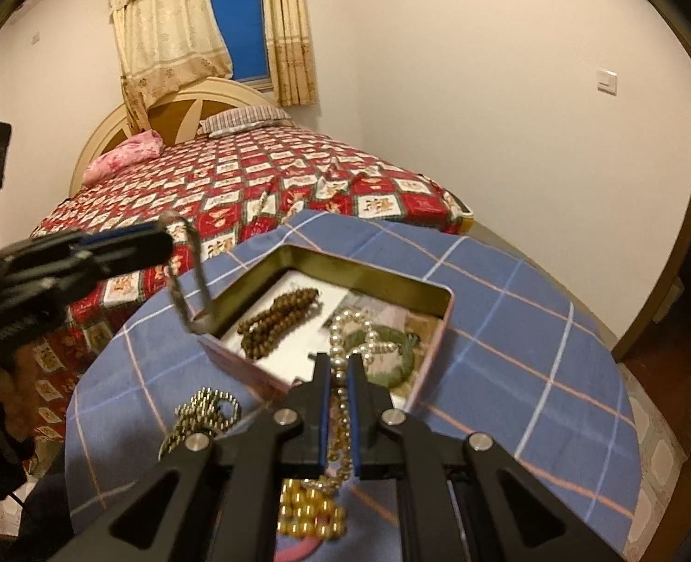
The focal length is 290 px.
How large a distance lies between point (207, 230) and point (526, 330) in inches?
19.45

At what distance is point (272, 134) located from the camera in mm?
1351

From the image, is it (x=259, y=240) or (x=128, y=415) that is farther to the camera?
(x=259, y=240)

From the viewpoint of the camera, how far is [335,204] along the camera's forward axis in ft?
1.626

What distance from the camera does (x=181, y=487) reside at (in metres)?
0.044

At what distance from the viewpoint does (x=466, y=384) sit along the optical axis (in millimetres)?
218

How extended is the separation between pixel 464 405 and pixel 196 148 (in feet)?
5.656

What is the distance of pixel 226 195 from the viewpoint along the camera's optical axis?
1.841 ft

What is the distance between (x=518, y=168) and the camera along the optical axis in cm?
107.3

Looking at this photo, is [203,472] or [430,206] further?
[430,206]

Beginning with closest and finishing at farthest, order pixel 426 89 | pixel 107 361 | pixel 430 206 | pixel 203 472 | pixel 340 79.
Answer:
pixel 203 472, pixel 107 361, pixel 430 206, pixel 426 89, pixel 340 79

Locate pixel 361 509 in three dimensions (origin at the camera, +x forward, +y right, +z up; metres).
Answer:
(0.144, 0.012, -0.151)

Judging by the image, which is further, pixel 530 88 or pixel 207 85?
pixel 207 85

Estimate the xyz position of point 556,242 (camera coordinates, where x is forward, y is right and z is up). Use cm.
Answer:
(101.1, 95.0, 18.3)

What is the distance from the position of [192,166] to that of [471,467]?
1218 mm

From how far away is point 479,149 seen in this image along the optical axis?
124.4 centimetres

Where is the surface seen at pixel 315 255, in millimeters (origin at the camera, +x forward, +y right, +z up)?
(309, -33, 28)

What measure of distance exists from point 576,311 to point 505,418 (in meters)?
0.180

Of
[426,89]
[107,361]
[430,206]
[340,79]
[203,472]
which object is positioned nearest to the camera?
[203,472]

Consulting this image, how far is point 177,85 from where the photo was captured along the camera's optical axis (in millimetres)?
1404

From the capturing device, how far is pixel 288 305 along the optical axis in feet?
0.894

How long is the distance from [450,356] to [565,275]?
1.194 meters

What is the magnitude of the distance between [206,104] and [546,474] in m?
2.391
